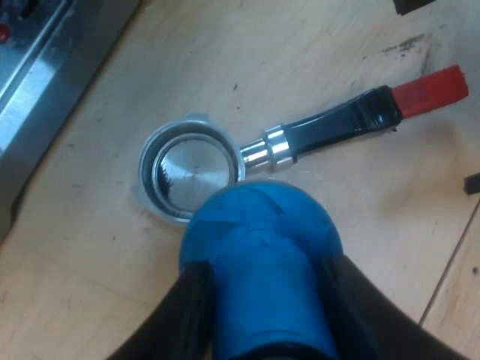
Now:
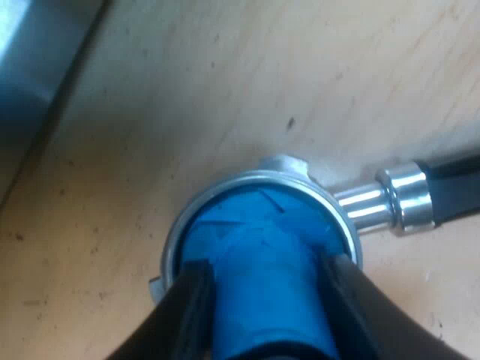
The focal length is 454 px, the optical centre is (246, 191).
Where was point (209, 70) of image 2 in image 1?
[189, 56]
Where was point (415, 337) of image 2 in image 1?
on the gripper
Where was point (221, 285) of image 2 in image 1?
on the gripper
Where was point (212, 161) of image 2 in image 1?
[189, 105]
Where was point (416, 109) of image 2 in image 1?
[307, 82]
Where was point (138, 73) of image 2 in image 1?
[149, 55]
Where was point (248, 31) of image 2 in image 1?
[212, 36]
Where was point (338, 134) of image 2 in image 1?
[262, 94]
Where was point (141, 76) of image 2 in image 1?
[151, 57]
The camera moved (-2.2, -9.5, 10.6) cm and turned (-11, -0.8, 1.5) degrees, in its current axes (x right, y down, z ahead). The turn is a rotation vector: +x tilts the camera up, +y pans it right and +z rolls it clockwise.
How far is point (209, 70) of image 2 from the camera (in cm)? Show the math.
In image 1: (189, 56)
Lens distortion: small
Without the rotation = (189, 56) rotated by (11, 0.8, -1.5) degrees = (186, -44)
Parallax in y = -44 - 70 = -114 px
Pixels from centre = -44 - 191 = -235 px
Depth = (focal length * move down - pixels from centre * move ahead) / parallax = (454 * (-9.5) - (-235) * 10.6) / (-114) = (-4313 - (-2491)) / (-114) = -1822 / (-114) = 16.0 cm
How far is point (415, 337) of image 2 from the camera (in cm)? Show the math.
In image 1: it moves with the camera, so can't triangulate
Depth by eye: about 7.8 cm
